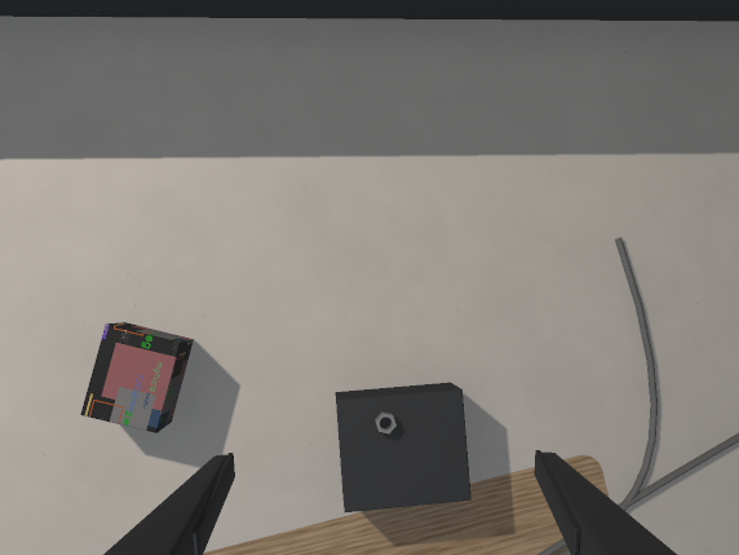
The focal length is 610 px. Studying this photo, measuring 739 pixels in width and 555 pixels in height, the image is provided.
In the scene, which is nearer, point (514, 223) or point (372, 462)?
point (372, 462)

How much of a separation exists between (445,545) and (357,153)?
1.015ft

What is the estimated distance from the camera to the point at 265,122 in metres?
0.475

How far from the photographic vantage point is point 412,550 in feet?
1.535

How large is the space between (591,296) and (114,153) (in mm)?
387

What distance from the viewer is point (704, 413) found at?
1.607 ft

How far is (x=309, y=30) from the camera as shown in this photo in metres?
0.480

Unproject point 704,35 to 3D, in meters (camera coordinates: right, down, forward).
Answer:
(0.275, -0.198, 0.504)

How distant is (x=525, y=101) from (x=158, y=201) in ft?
0.978

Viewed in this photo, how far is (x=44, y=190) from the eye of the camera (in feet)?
1.509

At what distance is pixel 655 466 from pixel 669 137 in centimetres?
26.3

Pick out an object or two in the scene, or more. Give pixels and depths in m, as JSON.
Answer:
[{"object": "box", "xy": [406, 452], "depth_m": 0.429}, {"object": "nut", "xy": [390, 427], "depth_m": 0.423}]

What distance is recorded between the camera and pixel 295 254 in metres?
0.472

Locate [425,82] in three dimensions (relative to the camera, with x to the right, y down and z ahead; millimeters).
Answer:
(44, -155, 485)

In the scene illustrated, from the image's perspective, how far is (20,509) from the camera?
44.8 centimetres

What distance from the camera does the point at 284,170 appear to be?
18.66 inches

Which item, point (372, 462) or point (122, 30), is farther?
point (122, 30)
